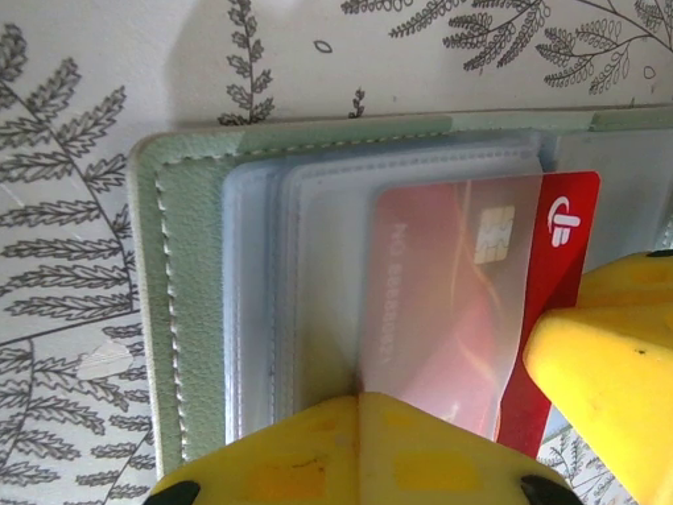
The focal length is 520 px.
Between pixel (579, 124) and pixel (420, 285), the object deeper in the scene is pixel (579, 124).
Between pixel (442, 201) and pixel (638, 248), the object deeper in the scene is pixel (638, 248).
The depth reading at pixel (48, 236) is three inches.
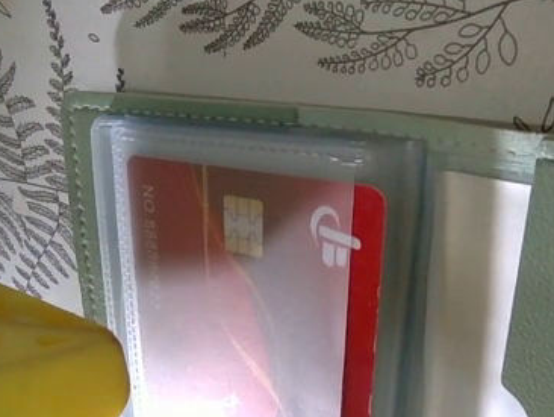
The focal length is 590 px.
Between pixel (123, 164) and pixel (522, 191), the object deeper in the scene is pixel (123, 164).
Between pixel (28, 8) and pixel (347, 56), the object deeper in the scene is pixel (28, 8).
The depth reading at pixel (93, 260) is six inches.
